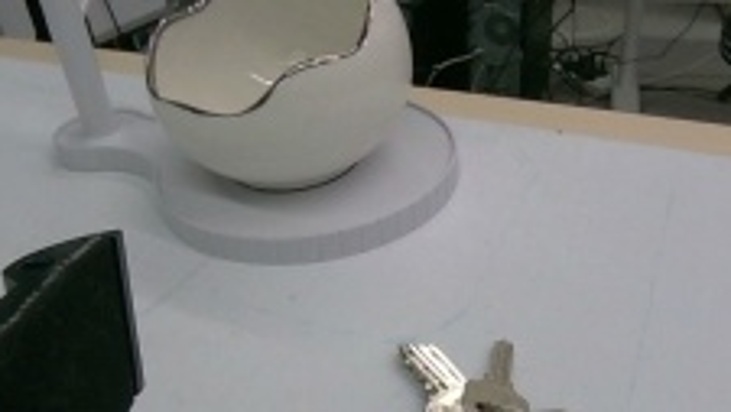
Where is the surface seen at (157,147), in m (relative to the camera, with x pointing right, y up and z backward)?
(-0.121, 0.034, -0.420)

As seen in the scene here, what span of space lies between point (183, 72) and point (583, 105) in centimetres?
171.8

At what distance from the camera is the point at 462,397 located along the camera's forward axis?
246 mm

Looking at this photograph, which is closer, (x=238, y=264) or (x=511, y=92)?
(x=238, y=264)

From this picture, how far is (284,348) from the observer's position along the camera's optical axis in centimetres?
29.1

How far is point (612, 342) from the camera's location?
0.913ft

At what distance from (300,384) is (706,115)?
70.43 inches

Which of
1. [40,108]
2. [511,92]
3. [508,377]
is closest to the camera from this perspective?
[508,377]

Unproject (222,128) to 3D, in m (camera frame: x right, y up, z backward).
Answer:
(-0.064, 0.035, -0.323)

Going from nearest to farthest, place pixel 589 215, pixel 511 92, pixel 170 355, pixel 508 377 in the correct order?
pixel 508 377 < pixel 170 355 < pixel 589 215 < pixel 511 92

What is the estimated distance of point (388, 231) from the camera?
0.345m

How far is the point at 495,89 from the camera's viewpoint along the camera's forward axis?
1.830 m

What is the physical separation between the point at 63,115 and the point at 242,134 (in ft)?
0.815

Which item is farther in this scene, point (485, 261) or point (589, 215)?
point (589, 215)

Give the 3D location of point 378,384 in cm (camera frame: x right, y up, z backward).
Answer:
(0.5, -6.9, -27.1)

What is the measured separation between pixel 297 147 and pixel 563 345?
146mm

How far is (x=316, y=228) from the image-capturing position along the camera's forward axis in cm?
33.7

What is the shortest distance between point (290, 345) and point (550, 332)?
10.7 cm

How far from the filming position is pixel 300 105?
315mm

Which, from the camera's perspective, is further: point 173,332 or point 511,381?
point 173,332

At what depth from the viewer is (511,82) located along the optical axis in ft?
5.896

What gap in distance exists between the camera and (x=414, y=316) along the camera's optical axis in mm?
301

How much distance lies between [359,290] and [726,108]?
1797 millimetres
